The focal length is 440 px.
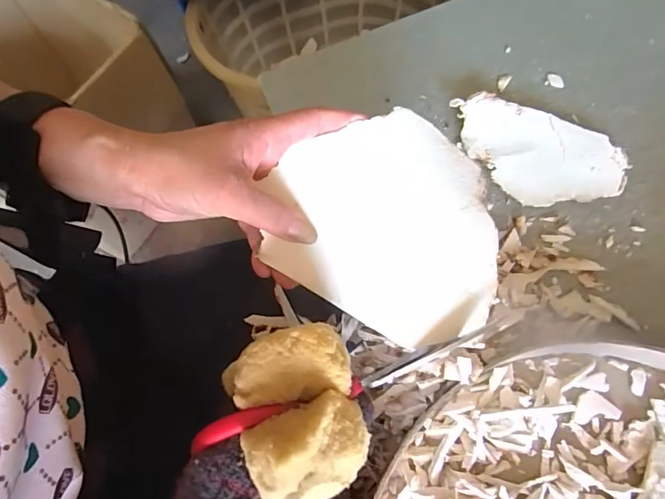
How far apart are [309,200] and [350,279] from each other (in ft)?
0.187

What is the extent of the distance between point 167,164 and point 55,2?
3.282ft

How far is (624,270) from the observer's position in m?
0.341

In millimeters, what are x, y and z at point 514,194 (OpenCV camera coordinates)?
(156, -47, 373)

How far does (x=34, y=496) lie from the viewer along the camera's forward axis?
182 millimetres

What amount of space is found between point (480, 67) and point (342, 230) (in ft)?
0.877

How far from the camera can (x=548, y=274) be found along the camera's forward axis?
34.4cm

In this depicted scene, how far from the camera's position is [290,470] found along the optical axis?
0.594 ft

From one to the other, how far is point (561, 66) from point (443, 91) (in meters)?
0.113

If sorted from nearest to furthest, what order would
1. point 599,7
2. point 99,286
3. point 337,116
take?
point 337,116 < point 99,286 < point 599,7

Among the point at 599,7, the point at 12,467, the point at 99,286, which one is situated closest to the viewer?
the point at 12,467

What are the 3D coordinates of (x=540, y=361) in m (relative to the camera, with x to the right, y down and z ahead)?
(0.149, 0.080, 0.312)

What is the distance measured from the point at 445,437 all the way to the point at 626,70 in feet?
1.227

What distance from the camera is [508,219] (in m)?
0.373

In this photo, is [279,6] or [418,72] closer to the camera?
[418,72]

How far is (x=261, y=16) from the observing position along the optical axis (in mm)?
1102

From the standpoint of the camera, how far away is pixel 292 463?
180mm

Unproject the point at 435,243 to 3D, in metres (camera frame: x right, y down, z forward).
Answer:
(0.066, -0.004, 0.279)

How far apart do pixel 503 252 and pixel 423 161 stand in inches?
4.41

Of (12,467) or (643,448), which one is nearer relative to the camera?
(12,467)

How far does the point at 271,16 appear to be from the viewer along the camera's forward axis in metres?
1.118

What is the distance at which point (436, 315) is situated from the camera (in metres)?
0.264

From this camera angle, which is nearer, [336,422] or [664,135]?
[336,422]
